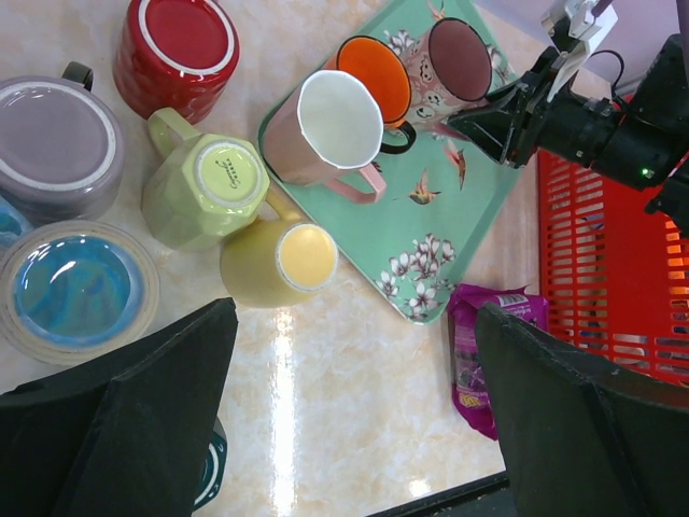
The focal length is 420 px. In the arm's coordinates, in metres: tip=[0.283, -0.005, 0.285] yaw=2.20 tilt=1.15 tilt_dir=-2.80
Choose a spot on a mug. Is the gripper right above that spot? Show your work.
Mug: pixel (205, 194)
Going straight down, the gripper lands at: (190, 330)
Gap right in the image ≈ -0.021 m, after correcting for the viewing angle (in raw pixels, the point is right of the landing spot)
Gap up in the image ≈ 0.088 m
Image right, in the arm's axes = (cos(yaw), sin(yaw)) = (cos(2.20), sin(2.20)) = (-0.589, 0.808)
Image up, in the arm's axes = (-sin(yaw), cos(yaw)) = (-0.808, -0.589)
Move = gap right * image right + gap up * image up = -0.021 * (-0.589, 0.808) + 0.088 * (-0.808, -0.589) = (-0.059, -0.069) m
Goal = tip + move = (0.283, -0.005) + (-0.059, -0.069) = (0.224, -0.074) m
Distance to move = sqrt((-0.059)^2 + (-0.069)^2) = 0.091 m
Lined up (within 0.02 m)? 0.091 >= 0.02, so no
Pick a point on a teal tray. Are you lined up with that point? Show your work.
Teal tray: pixel (417, 250)
Going straight down, the gripper lands at: (190, 330)
Gap right in the image ≈ 0.263 m
Gap up in the image ≈ 0.104 m
Image right, in the arm's axes = (cos(yaw), sin(yaw)) = (cos(2.20), sin(2.20)) = (-0.589, 0.808)
Image up, in the arm's axes = (-sin(yaw), cos(yaw)) = (-0.808, -0.589)
Move = gap right * image right + gap up * image up = 0.263 * (-0.589, 0.808) + 0.104 * (-0.808, -0.589) = (-0.239, 0.151) m
Goal = tip + move = (0.283, -0.005) + (-0.239, 0.151) = (0.044, 0.146) m
Distance to move = sqrt((-0.239)^2 + 0.151^2) = 0.283 m
Lined up (within 0.02 m)? 0.283 >= 0.02, so no
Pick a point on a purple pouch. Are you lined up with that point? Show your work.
Purple pouch: pixel (469, 395)
Going straight down, the gripper lands at: (190, 330)
Gap right in the image ≈ 0.322 m
Gap up in the image ≈ -0.072 m
Image right, in the arm's axes = (cos(yaw), sin(yaw)) = (cos(2.20), sin(2.20)) = (-0.589, 0.808)
Image up, in the arm's axes = (-sin(yaw), cos(yaw)) = (-0.808, -0.589)
Move = gap right * image right + gap up * image up = 0.322 * (-0.589, 0.808) + (-0.072) * (-0.808, -0.589) = (-0.131, 0.303) m
Goal = tip + move = (0.283, -0.005) + (-0.131, 0.303) = (0.152, 0.298) m
Distance to move = sqrt((-0.131)^2 + 0.303^2) = 0.330 m
Lined up (within 0.02 m)? 0.330 >= 0.02, so no
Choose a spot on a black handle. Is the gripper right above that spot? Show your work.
Black handle: pixel (78, 72)
Going straight down, the gripper lands at: (190, 330)
Gap right in the image ≈ -0.105 m
Gap up in the image ≈ 0.178 m
Image right, in the arm's axes = (cos(yaw), sin(yaw)) = (cos(2.20), sin(2.20)) = (-0.589, 0.808)
Image up, in the arm's axes = (-sin(yaw), cos(yaw)) = (-0.808, -0.589)
Move = gap right * image right + gap up * image up = -0.105 * (-0.589, 0.808) + 0.178 * (-0.808, -0.589) = (-0.082, -0.190) m
Goal = tip + move = (0.283, -0.005) + (-0.082, -0.190) = (0.201, -0.195) m
Distance to move = sqrt((-0.082)^2 + (-0.190)^2) = 0.207 m
Lined up (within 0.02 m)? 0.207 >= 0.02, so no
